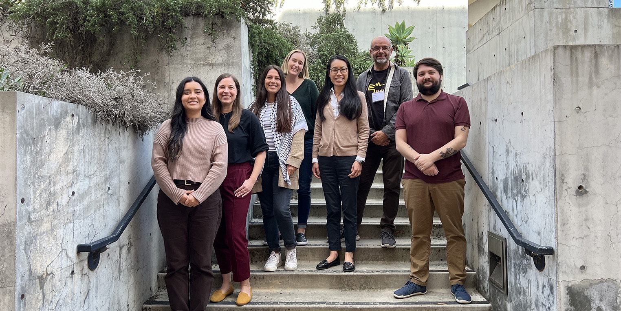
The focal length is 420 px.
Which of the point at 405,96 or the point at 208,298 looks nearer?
the point at 208,298

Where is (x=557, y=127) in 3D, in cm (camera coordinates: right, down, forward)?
(130, -15, 221)

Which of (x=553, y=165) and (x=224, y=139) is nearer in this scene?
(x=553, y=165)

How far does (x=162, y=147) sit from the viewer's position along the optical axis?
2.74m

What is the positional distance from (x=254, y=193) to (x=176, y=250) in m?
0.83

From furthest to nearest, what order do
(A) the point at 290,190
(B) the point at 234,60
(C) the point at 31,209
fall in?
(B) the point at 234,60 > (A) the point at 290,190 > (C) the point at 31,209

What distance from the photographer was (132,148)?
10.1 feet

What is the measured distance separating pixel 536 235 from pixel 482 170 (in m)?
0.90

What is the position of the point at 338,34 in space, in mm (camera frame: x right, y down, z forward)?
(592, -2526, 8742)

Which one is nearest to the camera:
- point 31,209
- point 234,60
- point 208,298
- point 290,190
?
point 31,209

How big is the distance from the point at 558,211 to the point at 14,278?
260cm

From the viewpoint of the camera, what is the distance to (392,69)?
12.3 feet

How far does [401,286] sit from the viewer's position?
339 centimetres

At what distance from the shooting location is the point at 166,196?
2.74 m

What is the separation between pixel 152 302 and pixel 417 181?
221cm

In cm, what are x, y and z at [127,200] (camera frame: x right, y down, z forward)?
(-131, 32, 299)

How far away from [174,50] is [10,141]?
2678mm

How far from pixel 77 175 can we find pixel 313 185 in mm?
3025

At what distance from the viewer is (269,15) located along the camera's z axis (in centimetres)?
519

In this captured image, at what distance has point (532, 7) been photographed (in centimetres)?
413

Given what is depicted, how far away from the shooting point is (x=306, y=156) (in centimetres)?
373

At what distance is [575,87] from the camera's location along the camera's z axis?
221cm

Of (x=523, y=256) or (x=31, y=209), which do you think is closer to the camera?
(x=31, y=209)
